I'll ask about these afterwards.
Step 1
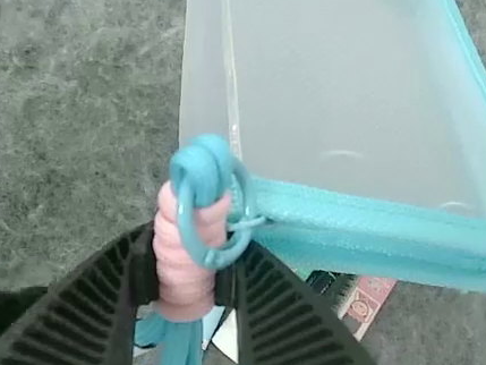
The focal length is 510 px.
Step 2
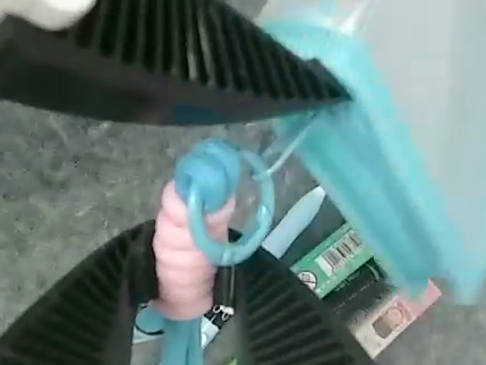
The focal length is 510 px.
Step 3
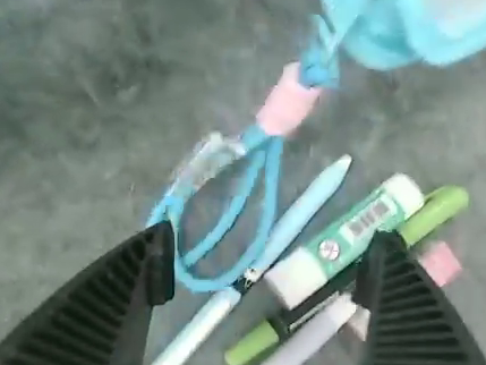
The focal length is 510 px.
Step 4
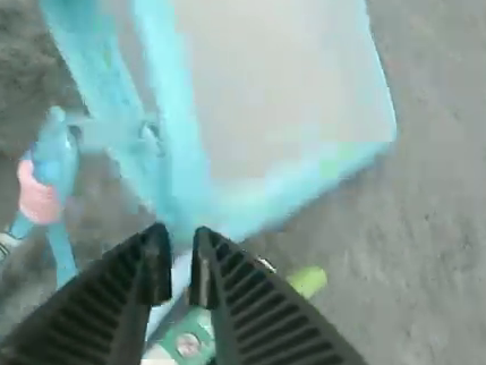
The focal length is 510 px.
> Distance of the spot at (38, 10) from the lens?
Estimated at 0.220 m.
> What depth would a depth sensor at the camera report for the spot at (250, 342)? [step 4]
0.095 m.
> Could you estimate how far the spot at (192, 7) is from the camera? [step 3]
Looks like 0.226 m.
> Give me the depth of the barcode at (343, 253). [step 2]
It's about 0.232 m away.
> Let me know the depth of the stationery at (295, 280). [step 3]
Roughly 0.228 m.
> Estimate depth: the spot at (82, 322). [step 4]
Maybe 0.095 m.
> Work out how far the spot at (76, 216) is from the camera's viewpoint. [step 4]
Depth: 0.215 m.
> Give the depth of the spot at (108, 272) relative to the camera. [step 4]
About 0.110 m from the camera.
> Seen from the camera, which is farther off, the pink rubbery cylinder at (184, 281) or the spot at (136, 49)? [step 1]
The spot at (136, 49) is more distant.
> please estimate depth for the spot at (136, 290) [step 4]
About 0.108 m.
